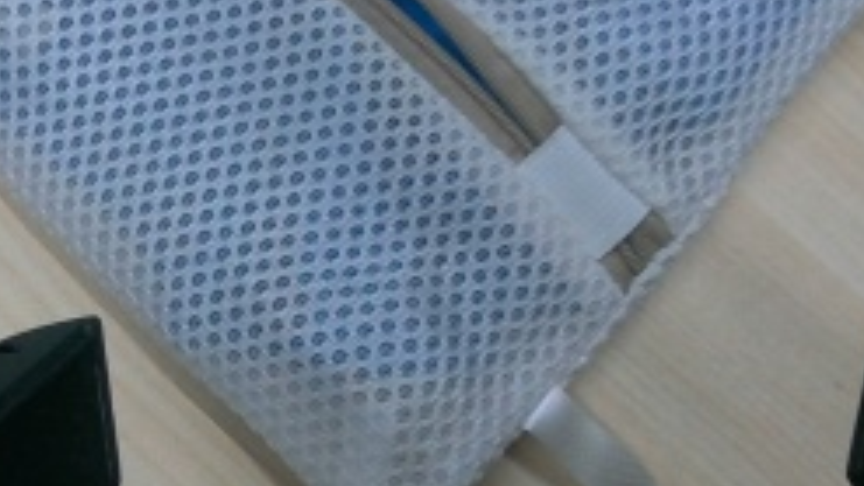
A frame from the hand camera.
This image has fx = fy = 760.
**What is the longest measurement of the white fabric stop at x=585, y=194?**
Approximately 2.5 cm.

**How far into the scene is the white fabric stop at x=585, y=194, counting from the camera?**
Roughly 15.7 cm.

